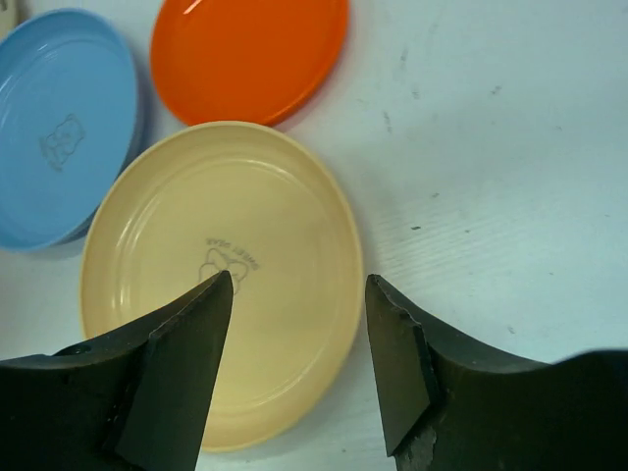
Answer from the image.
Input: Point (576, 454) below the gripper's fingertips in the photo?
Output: Yes.
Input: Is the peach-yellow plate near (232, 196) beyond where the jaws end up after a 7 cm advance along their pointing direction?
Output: Yes.
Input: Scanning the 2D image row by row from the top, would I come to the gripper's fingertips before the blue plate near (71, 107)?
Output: No.
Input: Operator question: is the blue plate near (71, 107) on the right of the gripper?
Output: No.
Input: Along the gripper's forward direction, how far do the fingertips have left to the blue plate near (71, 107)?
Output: 20.9 cm.
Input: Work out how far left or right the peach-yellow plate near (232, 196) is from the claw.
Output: 5.0 cm left.
